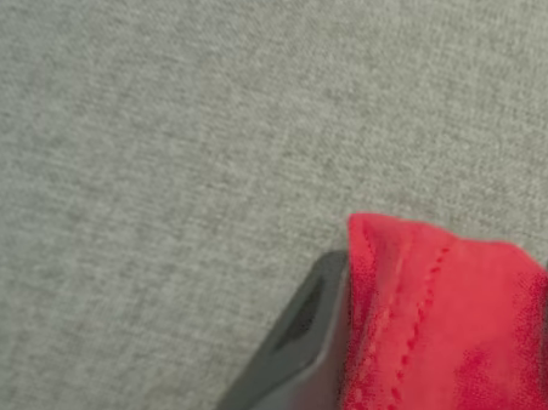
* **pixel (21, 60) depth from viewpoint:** 12.0 cm
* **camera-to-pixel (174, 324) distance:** 9.6 cm
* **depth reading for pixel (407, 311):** 9.3 cm
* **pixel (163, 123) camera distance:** 11.4 cm
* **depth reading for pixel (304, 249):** 10.2 cm
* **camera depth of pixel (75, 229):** 10.4 cm
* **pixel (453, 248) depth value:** 10.0 cm
